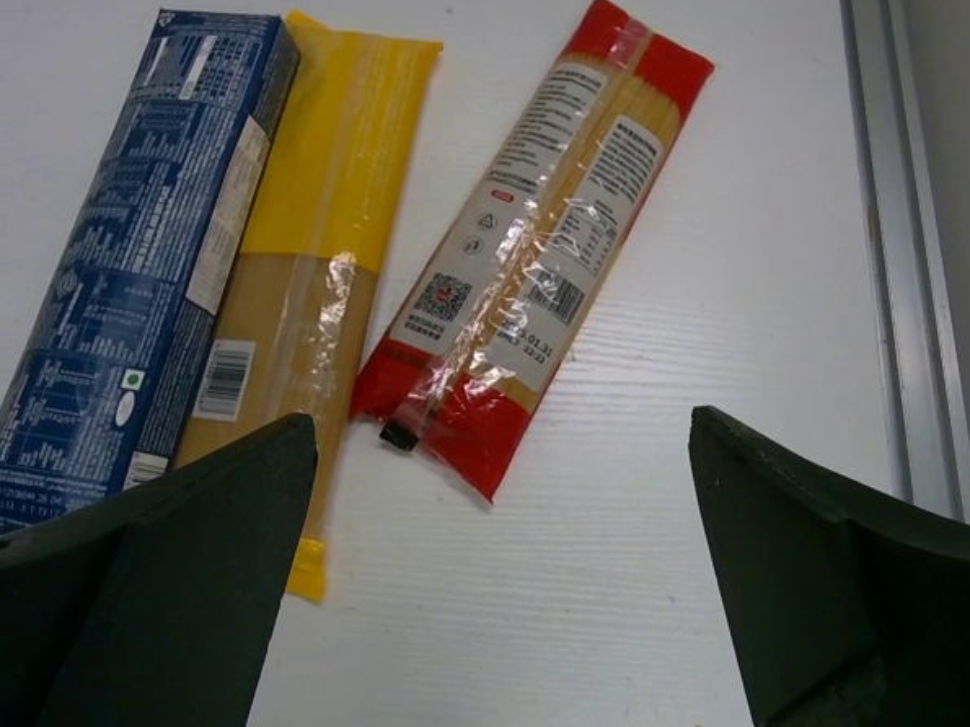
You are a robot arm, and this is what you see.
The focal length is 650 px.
Which edge of the photo, right or left, is the plain yellow bag at [310, 255] farther from?
a. right
b. left
Answer:
a.
Suppose another picture is butted against this photo's left edge. Is the plain yellow bag at [310, 255] nearer that shared border than the opposite edge?
a. yes
b. no
Answer:
a.
Which direction, right or left, would a camera pan that heads toward the dark blue box at [139, 255]?
a. left
b. right
Answer:
a.
To centre the dark blue box at [139, 255] in a zoomed-in view, which direction should the image itself be dragged, right or left?
a. right
b. left
Answer:
a.
